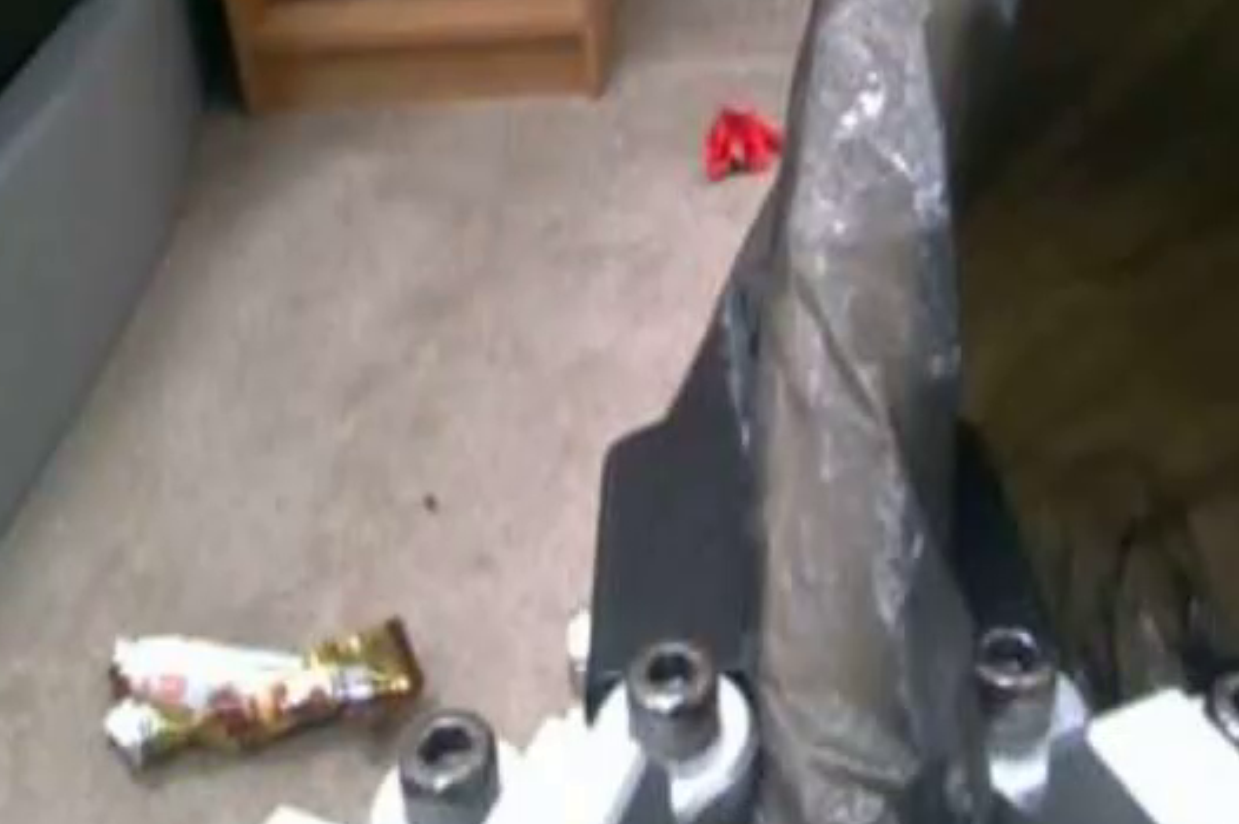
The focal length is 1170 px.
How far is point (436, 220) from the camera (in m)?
1.14
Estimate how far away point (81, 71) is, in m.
0.98
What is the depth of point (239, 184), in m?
1.20
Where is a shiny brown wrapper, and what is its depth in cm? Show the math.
Location: (255, 686)
Edge pixels: (111, 705), (420, 671)
Size in the image = sqrt((420 - 111)**2 + (705 - 671)**2) = 311 px
Actual size ~ 18.3 cm
Depth = focal length * actual size / size in the image = 1170 * 18.3 / 311 = 68.8 cm
